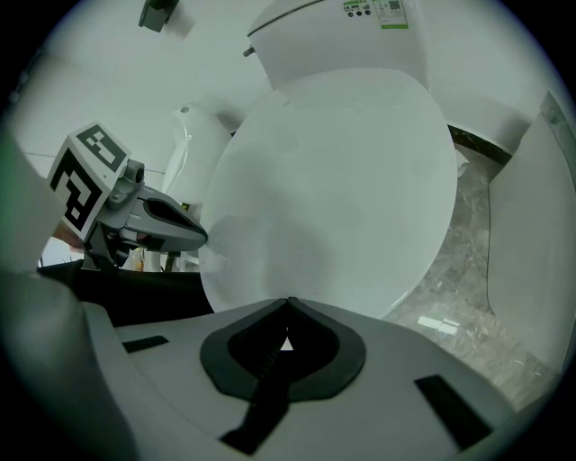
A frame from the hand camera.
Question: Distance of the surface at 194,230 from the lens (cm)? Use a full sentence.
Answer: Measured from the camera, the surface at 194,230 is 16.0 centimetres away.

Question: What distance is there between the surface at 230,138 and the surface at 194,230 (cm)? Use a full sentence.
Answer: The direct distance between the surface at 230,138 and the surface at 194,230 works out to 99.3 centimetres.

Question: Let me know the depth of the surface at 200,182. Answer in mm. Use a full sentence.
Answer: The surface at 200,182 lies at roughly 792 millimetres from the camera.

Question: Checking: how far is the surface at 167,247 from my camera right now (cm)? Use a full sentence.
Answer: Relative to the camera, the surface at 167,247 sits at a depth of 12.7 centimetres.

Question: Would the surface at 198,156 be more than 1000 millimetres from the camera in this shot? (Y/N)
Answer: N

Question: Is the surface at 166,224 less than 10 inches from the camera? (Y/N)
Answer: Y

